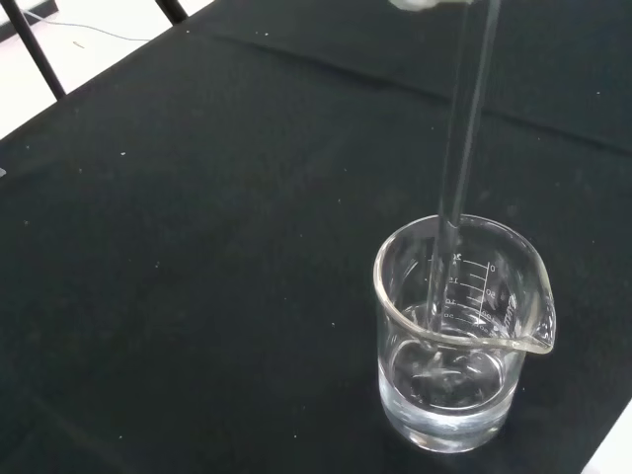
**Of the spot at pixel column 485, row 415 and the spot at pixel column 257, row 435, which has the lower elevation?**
the spot at pixel column 257, row 435

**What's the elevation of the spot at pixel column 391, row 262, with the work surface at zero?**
about 3.5 in

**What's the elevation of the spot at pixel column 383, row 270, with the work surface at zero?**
about 3.7 in

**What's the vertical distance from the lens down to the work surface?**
about 11.3 in

